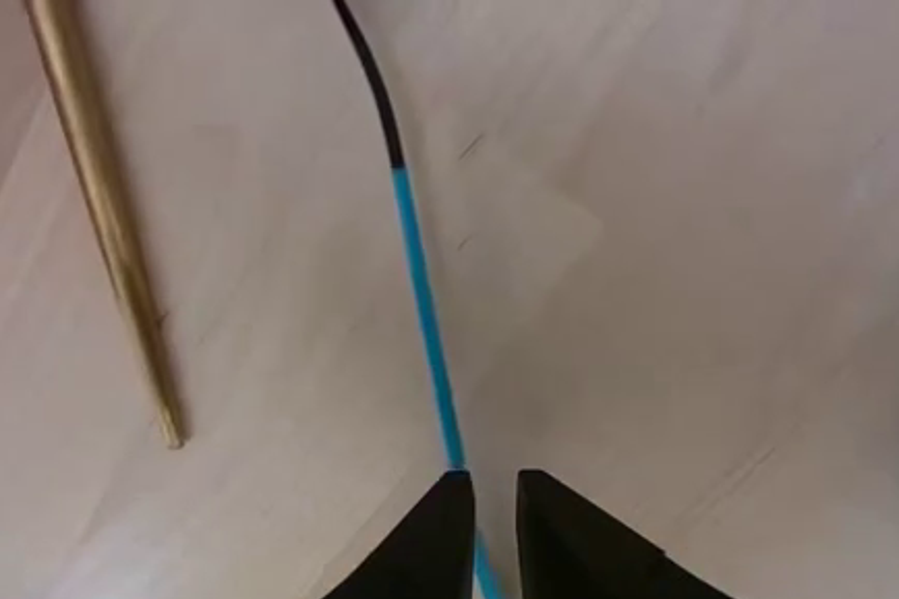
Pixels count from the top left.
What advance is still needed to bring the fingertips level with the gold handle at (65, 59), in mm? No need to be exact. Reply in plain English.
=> 31 mm ahead.
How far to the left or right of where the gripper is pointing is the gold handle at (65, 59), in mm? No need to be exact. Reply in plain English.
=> Just about 73 mm to the left.
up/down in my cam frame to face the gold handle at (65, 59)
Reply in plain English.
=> Head up to aim at the gold handle at (65, 59).
